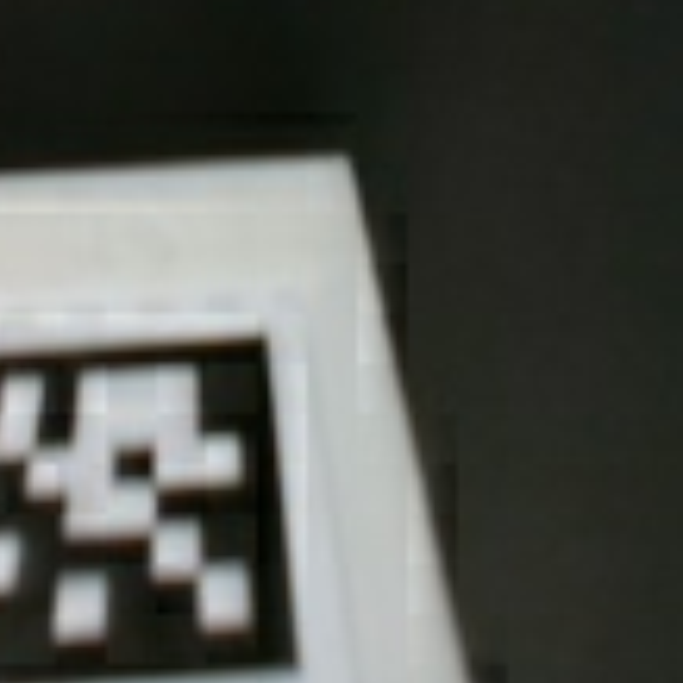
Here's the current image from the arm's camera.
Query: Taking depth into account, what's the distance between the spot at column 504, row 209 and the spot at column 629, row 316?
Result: 0.7 in
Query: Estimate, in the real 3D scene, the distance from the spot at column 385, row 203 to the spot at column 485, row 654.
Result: 1.4 in
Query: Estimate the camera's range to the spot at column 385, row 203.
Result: 4.2 in
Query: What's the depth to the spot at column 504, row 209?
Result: 4.3 in
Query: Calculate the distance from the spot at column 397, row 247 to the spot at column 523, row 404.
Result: 0.7 in
